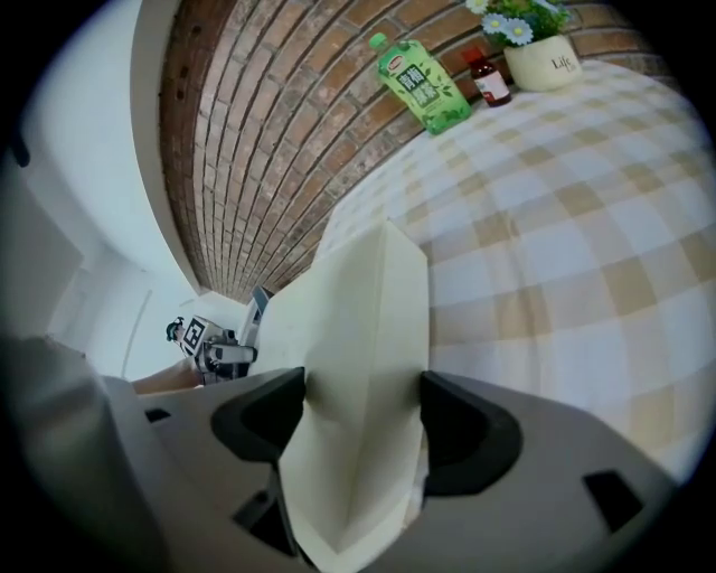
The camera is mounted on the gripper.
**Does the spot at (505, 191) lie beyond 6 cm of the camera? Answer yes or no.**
yes

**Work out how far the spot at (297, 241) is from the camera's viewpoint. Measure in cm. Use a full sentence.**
The camera is separated from the spot at (297, 241) by 70.4 cm.

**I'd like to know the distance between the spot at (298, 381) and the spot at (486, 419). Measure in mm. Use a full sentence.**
The distance from the spot at (298, 381) to the spot at (486, 419) is 86 mm.

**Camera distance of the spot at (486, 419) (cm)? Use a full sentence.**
The distance between the lens and the spot at (486, 419) is 3.6 cm.

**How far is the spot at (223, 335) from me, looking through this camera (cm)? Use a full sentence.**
The spot at (223, 335) appears at a camera distance of 28.8 cm.

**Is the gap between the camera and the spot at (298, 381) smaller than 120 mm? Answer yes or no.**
yes

